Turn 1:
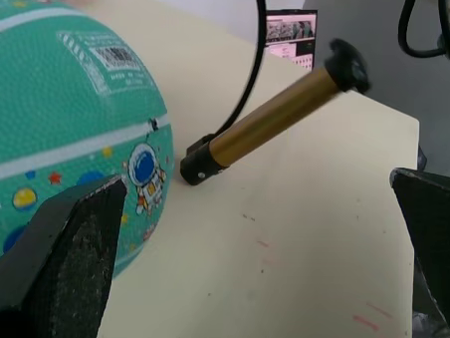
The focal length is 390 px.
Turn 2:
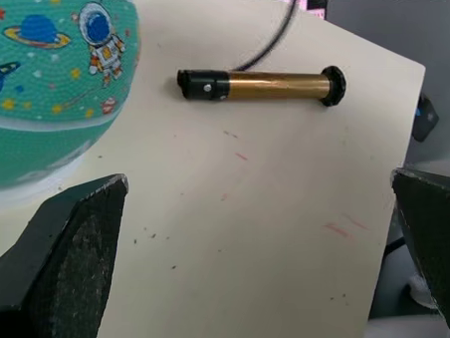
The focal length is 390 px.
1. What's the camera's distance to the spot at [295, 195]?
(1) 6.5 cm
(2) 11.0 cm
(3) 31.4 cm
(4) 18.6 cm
3
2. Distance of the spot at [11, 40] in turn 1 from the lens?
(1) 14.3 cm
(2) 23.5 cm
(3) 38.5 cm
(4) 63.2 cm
1
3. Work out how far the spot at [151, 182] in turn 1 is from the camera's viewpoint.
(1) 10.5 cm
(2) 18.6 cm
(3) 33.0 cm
2
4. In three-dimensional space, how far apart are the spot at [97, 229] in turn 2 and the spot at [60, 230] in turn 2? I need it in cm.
1.4 cm
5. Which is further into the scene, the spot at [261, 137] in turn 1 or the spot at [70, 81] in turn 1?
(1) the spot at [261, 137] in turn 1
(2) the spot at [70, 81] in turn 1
1
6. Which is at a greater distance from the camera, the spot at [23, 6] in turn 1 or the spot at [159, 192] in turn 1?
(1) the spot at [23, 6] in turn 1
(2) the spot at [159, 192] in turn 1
2
